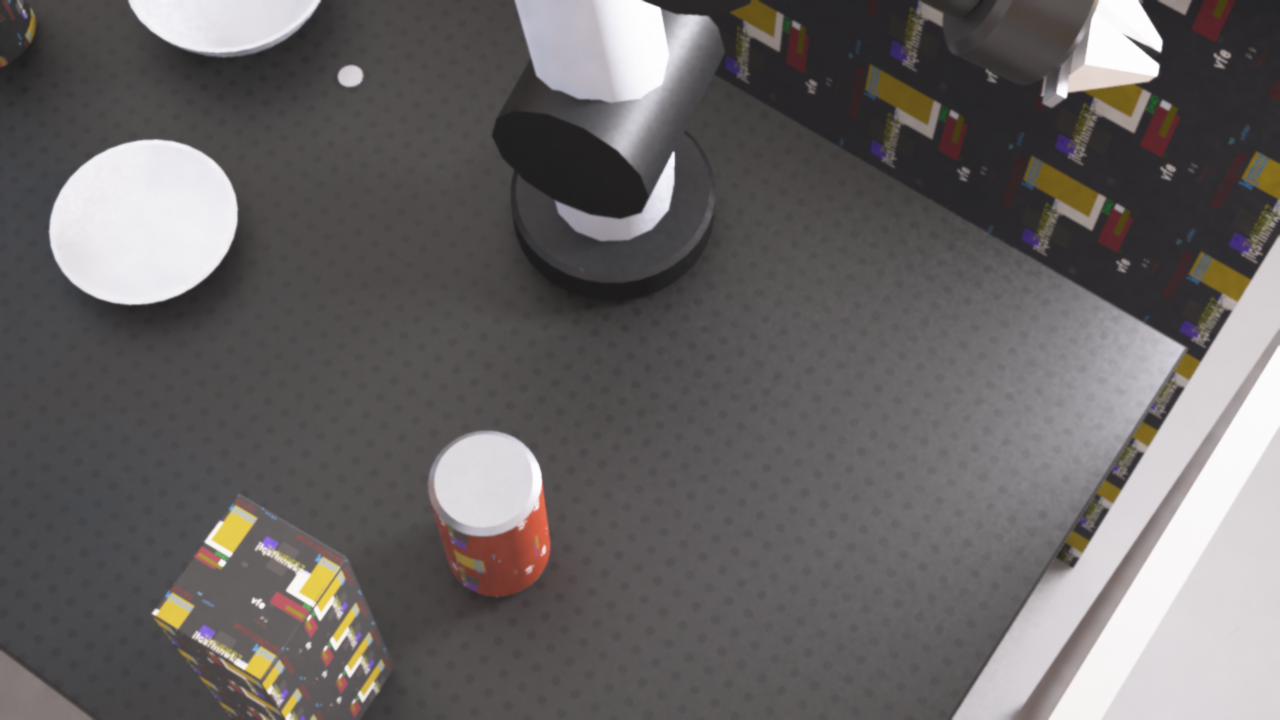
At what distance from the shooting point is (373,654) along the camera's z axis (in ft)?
3.794

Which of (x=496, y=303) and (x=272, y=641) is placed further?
(x=496, y=303)

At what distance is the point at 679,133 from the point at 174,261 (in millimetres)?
376

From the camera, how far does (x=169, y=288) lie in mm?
1313

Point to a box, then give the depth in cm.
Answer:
[275,622], 100.7 cm

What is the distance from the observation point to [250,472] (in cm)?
126.9

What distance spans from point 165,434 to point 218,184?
17.9cm

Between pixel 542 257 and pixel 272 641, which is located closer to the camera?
pixel 272 641

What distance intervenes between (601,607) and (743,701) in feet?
0.351

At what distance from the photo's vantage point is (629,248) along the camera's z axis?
1297 millimetres

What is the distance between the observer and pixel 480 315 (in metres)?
1.316

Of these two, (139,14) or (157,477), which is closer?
(157,477)

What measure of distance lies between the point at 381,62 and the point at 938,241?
0.418 m

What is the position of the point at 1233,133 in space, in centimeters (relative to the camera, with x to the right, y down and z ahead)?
(42.0, -16.0, 137.8)

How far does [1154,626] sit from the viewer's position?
93.1cm

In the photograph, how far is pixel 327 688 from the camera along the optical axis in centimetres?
110.6

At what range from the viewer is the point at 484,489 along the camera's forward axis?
113.3cm

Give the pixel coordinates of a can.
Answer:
(490,512)

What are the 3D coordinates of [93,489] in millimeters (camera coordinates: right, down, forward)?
(-355, 84, 1265)
